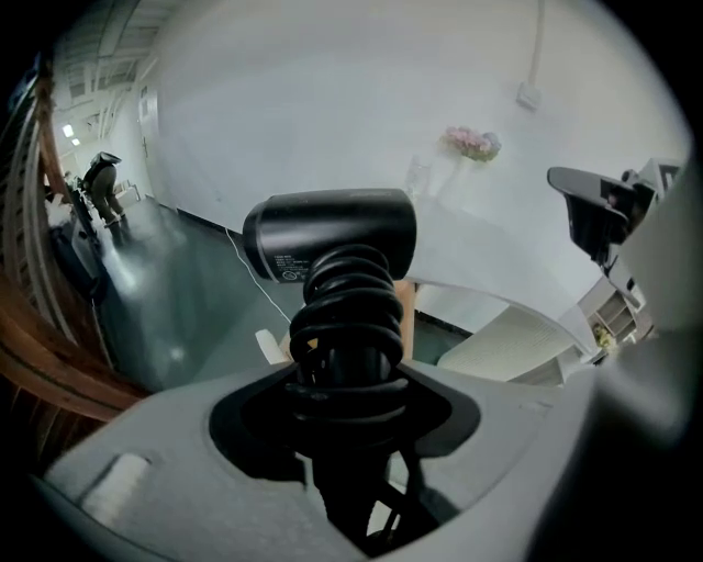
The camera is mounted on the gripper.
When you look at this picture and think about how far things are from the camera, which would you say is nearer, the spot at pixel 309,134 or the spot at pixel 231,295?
the spot at pixel 309,134
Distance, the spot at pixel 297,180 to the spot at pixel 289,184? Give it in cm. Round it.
6 cm
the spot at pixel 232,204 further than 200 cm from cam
no
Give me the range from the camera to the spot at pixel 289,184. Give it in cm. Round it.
86 cm
